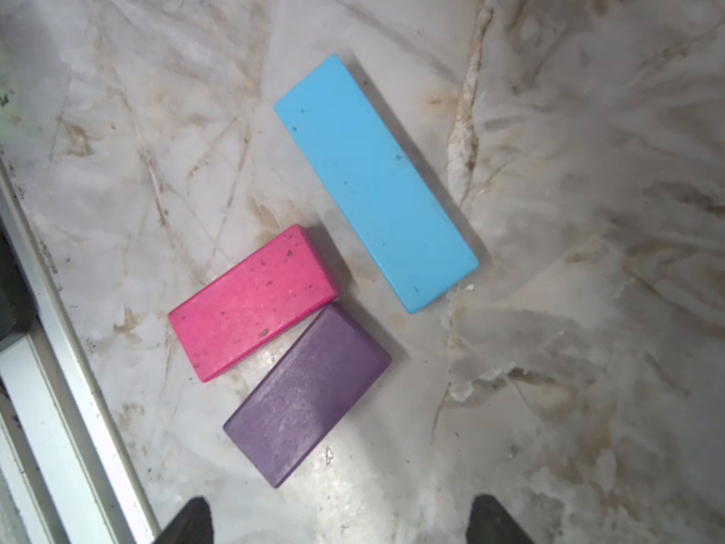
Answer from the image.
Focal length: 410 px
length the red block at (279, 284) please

Around 60 millimeters.

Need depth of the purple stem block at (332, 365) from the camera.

Around 144 millimeters.

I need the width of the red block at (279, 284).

Around 28 millimeters.

